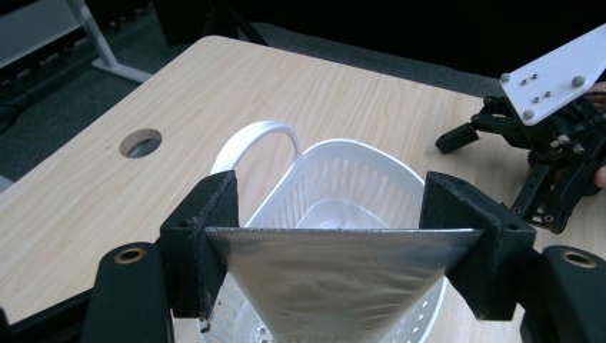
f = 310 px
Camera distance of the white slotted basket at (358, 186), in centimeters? 25.2 centimeters
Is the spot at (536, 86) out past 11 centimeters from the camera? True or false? true
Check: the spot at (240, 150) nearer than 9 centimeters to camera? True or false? false
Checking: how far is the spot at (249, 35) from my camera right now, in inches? 55.3 inches
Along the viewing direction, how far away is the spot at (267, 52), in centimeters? 48.4 centimeters
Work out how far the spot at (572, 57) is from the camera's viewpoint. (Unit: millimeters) 214 millimeters
